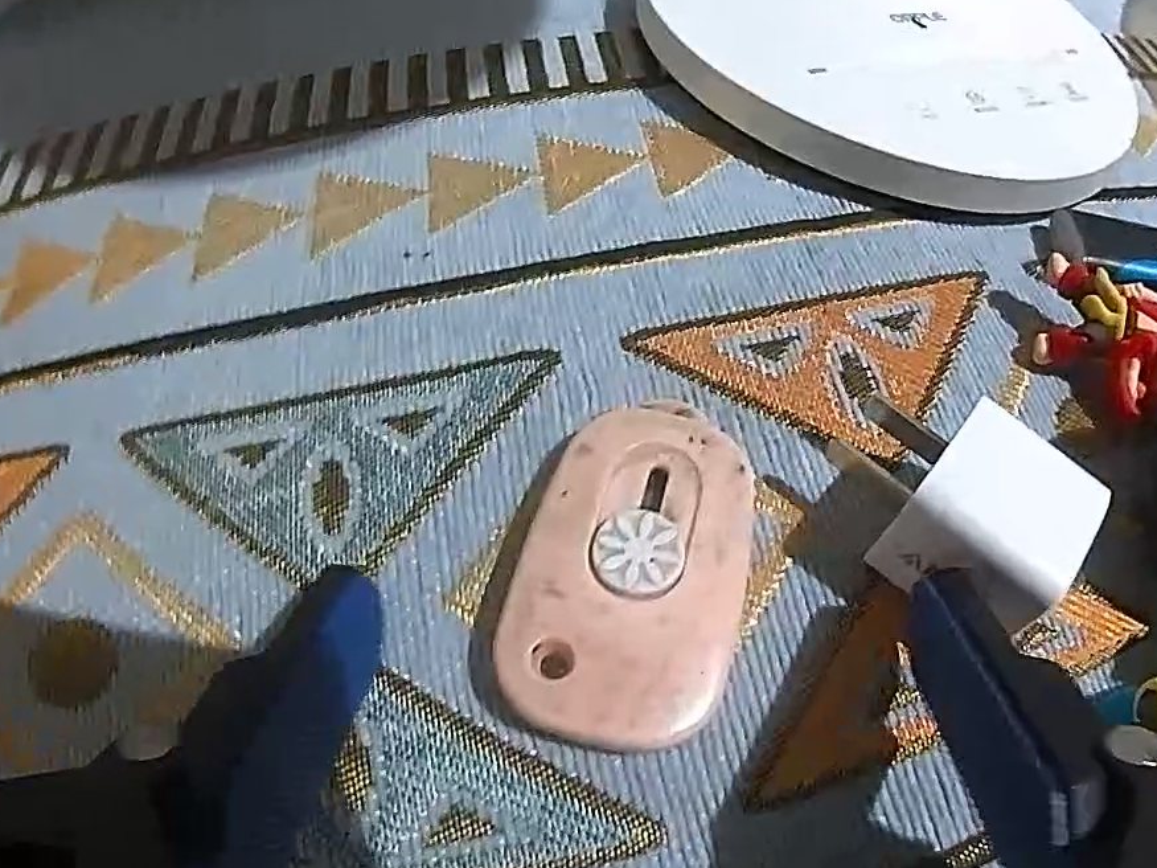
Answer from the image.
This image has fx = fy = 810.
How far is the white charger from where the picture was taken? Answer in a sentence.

It's 108 millimeters away.

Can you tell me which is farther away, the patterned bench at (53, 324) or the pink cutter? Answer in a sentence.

The patterned bench is the farther one.

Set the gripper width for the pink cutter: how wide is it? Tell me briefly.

About 34 millimeters, judging by the image.

